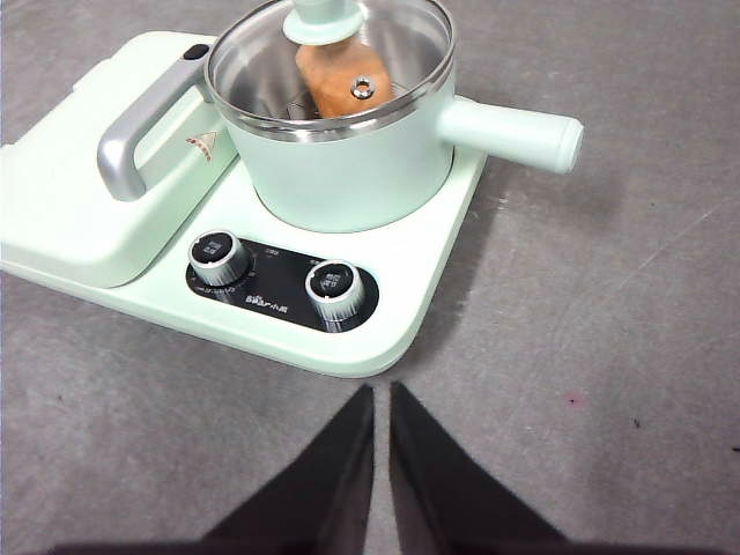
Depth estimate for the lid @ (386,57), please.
0.353m
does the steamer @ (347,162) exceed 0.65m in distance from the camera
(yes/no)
no
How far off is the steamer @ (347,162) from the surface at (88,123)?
0.236m
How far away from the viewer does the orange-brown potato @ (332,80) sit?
0.324m
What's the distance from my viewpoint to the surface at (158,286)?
0.346m
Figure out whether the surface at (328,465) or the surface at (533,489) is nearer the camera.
the surface at (328,465)
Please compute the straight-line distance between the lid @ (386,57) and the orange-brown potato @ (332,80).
0.052m
